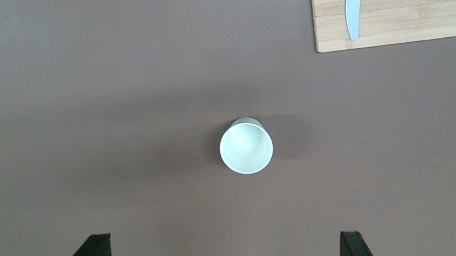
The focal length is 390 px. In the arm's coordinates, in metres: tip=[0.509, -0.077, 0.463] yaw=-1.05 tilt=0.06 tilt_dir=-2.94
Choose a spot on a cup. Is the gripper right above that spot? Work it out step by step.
Cup: pixel (245, 143)
Going straight down, the gripper lands at: (246, 85)
Offset right in the image ≈ -0.002 m
Offset up in the image ≈ -0.076 m
Image right, in the arm's axes = (cos(yaw), sin(yaw)) = (cos(-1.05), sin(-1.05)) = (0.498, -0.867)
Image up, in the arm's axes = (-sin(yaw), cos(yaw)) = (0.867, 0.498)
Move = offset right × image right + offset up × image up = -0.002 × (0.498, -0.867) + (-0.076) × (0.867, 0.498) = (-0.067, -0.036) m
New position = tip + move = (0.509, -0.077) + (-0.067, -0.036) = (0.442, -0.113) m
Distance to move = √((-0.067)² + (-0.036)²) = 0.076 m
Lined up (within 0.02 m)? 0.076 ≥ 0.02, so no
